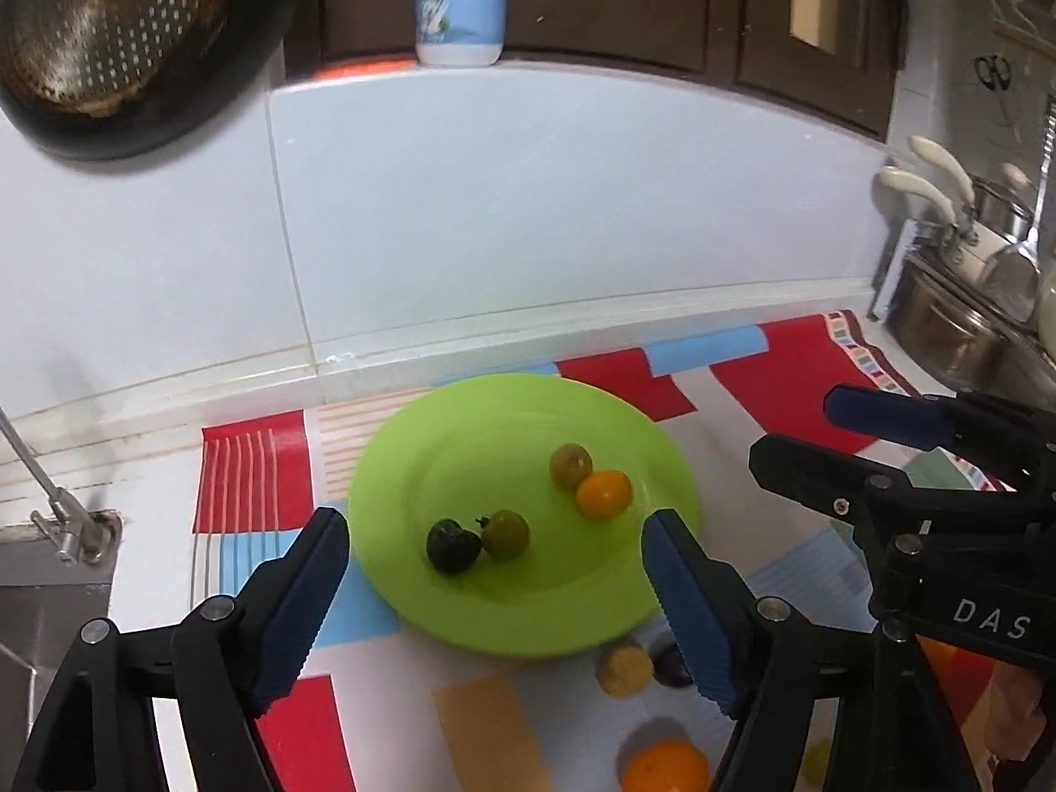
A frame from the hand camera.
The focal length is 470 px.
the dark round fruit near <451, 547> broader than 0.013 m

Yes.

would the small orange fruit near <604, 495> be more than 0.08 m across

No.

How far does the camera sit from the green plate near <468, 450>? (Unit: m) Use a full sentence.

The depth of the green plate near <468, 450> is 0.321 m.

